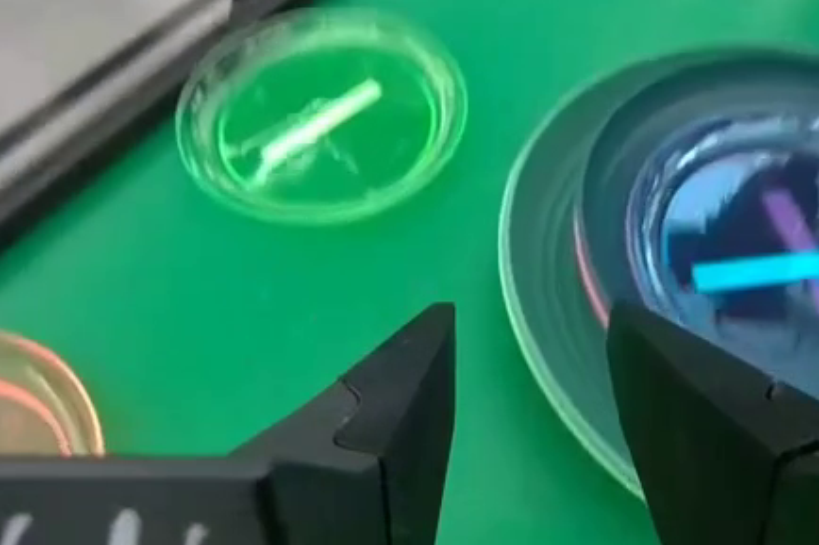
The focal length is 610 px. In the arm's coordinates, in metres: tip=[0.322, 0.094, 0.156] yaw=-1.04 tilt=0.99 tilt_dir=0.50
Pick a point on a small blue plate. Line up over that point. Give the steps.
Small blue plate: at (802, 255)
Going straight down, the gripper lands at: (480, 525)
Error right in the image ≈ 0.139 m
Error up in the image ≈ 0.102 m
Image right, in the arm's axes = (cos(yaw), sin(yaw)) = (cos(-1.04), sin(-1.04)) = (0.506, -0.862)
Image up, in the arm's axes = (-sin(yaw), cos(yaw)) = (0.862, 0.506)
Move = error right × image right + error up × image up = 0.139 × (0.506, -0.862) + 0.102 × (0.862, 0.506) = (0.158, -0.068) m
Goal = tip + move = (0.322, 0.094) + (0.158, -0.068) = (0.480, 0.026) m
Length of the move = √(0.158² + (-0.068)²) = 0.172 m
Lined up before the move (within 0.02 m)? 0.172 ≥ 0.02, so no
